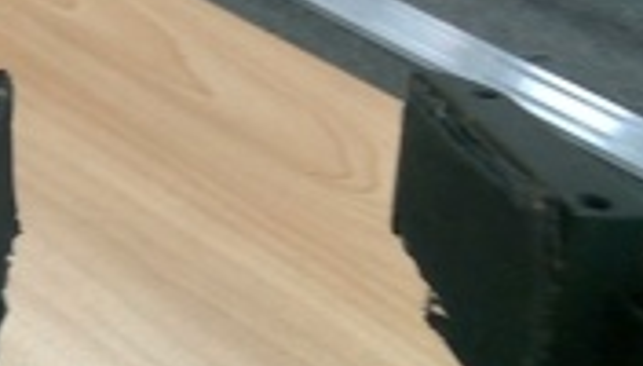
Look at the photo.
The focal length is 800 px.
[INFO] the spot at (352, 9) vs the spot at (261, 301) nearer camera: spot at (261, 301)
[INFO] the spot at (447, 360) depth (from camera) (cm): 31.9
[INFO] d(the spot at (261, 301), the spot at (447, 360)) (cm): 7.0
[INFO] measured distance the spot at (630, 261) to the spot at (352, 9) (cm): 118.4
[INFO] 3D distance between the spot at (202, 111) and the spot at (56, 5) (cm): 9.6
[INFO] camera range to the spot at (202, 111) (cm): 35.5
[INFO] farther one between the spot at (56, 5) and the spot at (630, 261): spot at (56, 5)
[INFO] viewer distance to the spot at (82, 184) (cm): 32.7
